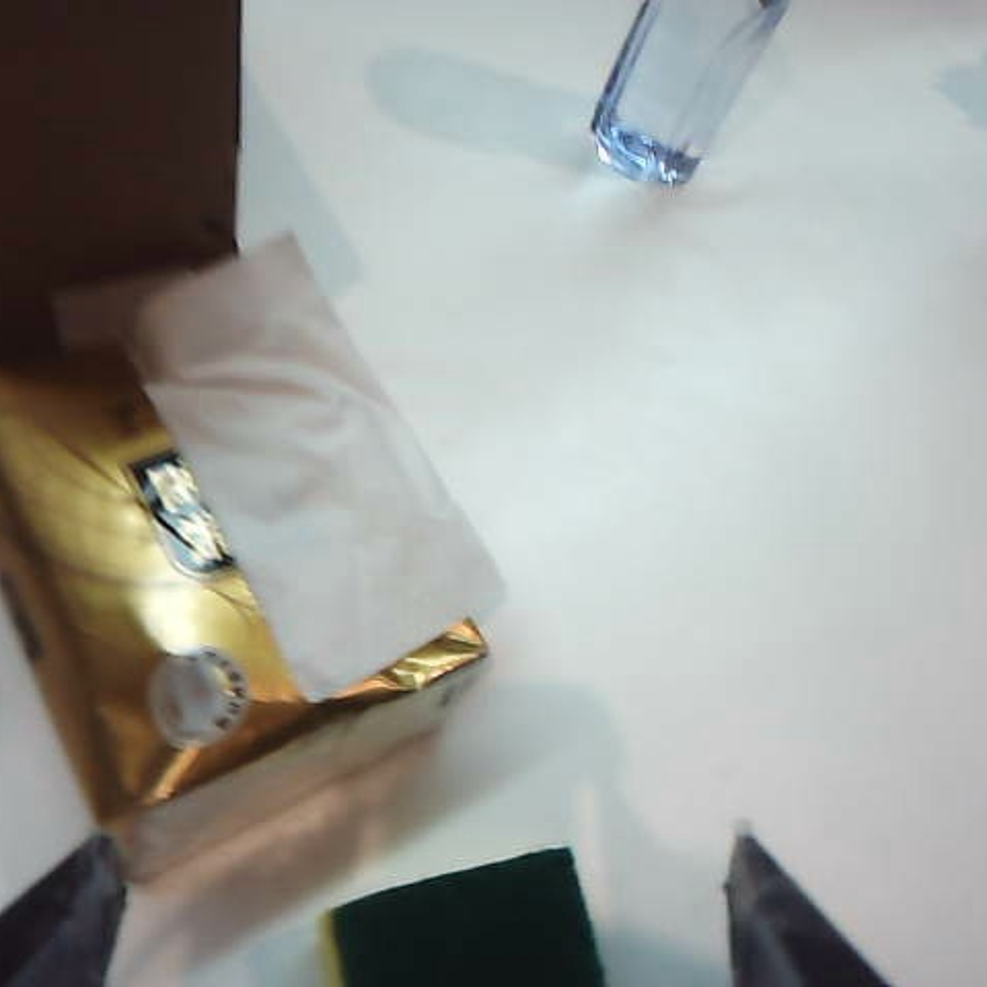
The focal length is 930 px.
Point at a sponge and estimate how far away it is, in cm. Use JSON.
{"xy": [506, 924], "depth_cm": 24.8}
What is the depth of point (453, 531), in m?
0.28
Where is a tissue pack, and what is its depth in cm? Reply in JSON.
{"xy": [192, 735], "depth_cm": 21.9}
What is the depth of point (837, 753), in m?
0.34
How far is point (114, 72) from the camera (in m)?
0.22
